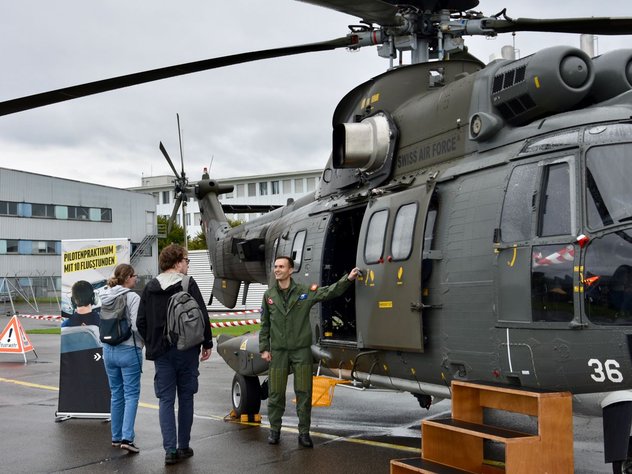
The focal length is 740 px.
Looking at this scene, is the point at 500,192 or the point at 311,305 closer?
the point at 500,192

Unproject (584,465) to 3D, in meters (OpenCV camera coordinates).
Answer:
(2.50, 2.13, 6.93)

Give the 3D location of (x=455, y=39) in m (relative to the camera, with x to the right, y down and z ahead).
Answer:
(1.55, -2.20, 8.23)

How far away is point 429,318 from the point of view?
6729 mm

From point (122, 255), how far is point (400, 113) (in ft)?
18.1

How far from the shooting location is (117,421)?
8.01 meters

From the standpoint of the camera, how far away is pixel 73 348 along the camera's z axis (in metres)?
9.62

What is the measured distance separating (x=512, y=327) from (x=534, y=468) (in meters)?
1.10

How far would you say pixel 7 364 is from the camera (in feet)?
53.1

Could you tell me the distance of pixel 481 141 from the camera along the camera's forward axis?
22.3 feet

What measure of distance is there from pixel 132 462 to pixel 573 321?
4.48m

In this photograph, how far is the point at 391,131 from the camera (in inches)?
317

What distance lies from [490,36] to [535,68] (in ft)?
6.63

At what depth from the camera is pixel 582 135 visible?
568 cm

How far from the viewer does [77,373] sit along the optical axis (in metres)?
9.66

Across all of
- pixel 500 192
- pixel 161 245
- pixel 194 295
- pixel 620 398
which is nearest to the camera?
pixel 620 398

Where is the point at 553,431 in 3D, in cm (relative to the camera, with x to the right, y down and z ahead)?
(166, 136, 519)

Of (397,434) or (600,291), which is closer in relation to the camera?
(600,291)

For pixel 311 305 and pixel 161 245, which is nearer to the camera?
pixel 311 305

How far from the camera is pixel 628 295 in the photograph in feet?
16.6

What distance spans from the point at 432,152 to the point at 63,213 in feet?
154

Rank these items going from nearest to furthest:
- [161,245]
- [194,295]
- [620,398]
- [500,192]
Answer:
1. [620,398]
2. [500,192]
3. [194,295]
4. [161,245]

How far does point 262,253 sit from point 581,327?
6589 mm
